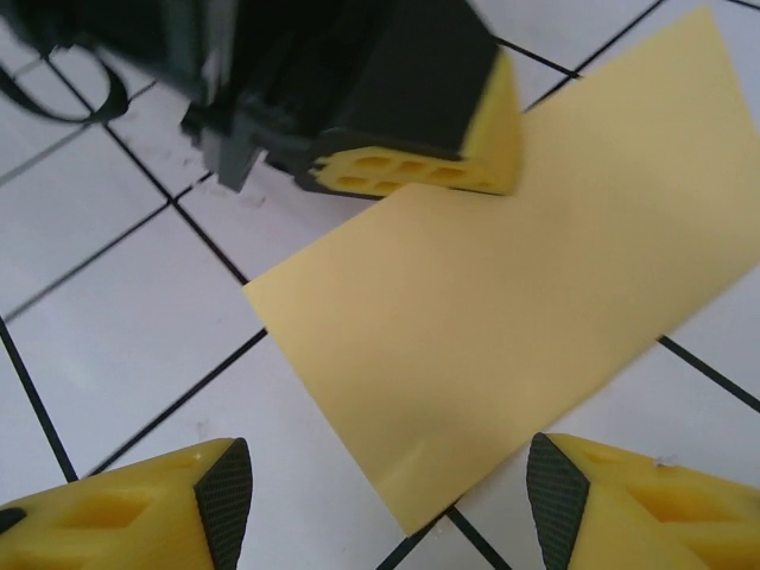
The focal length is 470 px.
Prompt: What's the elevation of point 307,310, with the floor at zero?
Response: Around 0.06 m

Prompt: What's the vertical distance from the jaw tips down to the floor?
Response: Around 0.08 m

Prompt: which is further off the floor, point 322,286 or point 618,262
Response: Point 322,286

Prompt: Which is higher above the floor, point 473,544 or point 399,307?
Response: Point 399,307

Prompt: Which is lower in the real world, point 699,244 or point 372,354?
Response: Point 699,244

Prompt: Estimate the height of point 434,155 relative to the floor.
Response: Around 0.08 m

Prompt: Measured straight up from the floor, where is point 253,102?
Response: Around 0.11 m

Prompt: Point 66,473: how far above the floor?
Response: Around 0.00 m

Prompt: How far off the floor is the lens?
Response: Around 0.17 m

